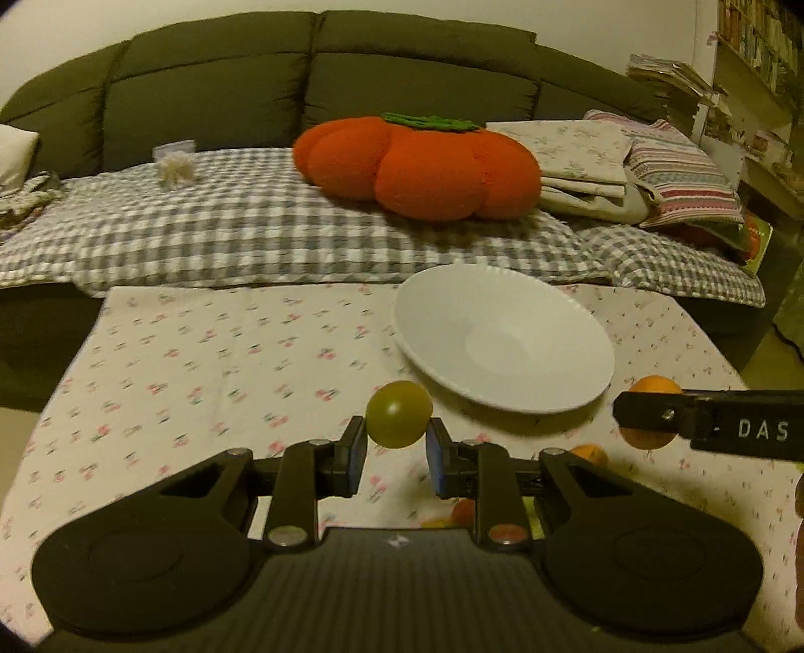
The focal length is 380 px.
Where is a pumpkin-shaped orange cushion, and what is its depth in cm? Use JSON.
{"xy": [420, 173], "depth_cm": 39.3}
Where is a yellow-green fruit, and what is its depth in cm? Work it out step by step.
Location: (400, 409)
Opposite edges: (383, 446), (411, 382)
Apparent size = √((411 - 383)² + (446 - 382)²) = 70 px
Actual size ≈ 3.0 cm
Depth = focal length × actual size / apparent size = 380 × 3.0 / 70 = 16.3 cm
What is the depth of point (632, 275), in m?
0.488
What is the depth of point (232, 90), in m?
0.701
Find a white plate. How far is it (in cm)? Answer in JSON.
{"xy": [498, 336], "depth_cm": 37.3}
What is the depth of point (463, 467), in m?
0.105
